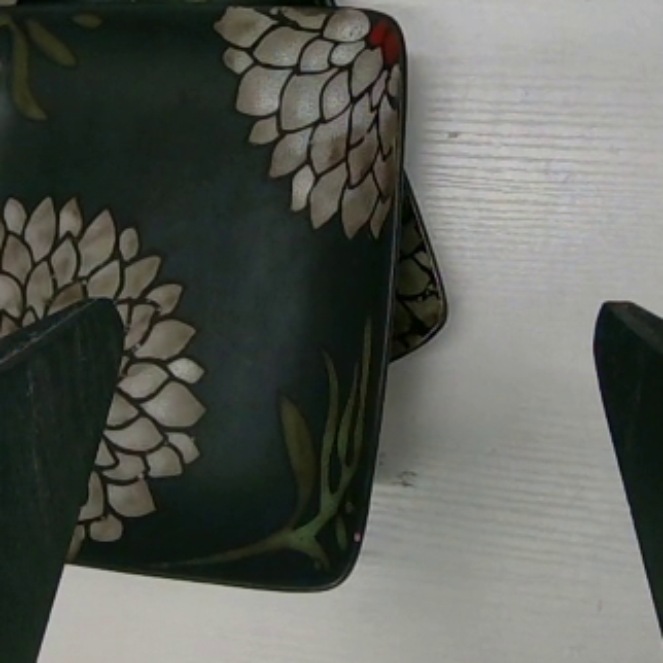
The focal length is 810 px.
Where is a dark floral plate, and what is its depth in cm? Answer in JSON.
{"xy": [204, 182], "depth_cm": 28.8}
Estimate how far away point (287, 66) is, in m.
0.284
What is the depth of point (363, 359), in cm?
25.5
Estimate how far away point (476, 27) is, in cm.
30.5
